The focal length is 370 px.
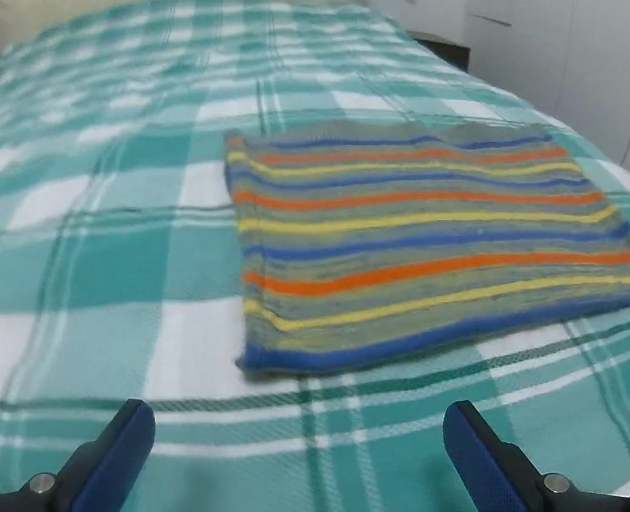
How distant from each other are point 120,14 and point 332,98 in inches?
46.62

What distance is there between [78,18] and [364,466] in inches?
65.58

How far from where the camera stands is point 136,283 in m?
0.21

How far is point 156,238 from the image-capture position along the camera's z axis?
0.803ft

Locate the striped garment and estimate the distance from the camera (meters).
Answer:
[429,243], 0.245 meters

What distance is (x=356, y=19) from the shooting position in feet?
3.76

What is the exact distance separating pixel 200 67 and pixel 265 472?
2.693ft

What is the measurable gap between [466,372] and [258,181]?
0.21m

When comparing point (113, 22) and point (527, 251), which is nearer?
point (527, 251)

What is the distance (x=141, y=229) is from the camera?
251mm

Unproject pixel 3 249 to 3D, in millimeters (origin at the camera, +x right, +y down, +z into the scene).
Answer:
(-258, -14, 231)

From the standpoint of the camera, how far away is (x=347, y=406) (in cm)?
15.7

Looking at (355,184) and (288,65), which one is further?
(288,65)

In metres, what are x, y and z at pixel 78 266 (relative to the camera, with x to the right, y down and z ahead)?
(-0.164, 0.003, 0.221)

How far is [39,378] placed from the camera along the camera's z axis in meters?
0.16

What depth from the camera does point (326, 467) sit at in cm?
13.5

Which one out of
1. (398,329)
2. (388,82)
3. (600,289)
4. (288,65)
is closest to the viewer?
(398,329)

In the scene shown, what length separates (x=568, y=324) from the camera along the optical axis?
7.69 inches
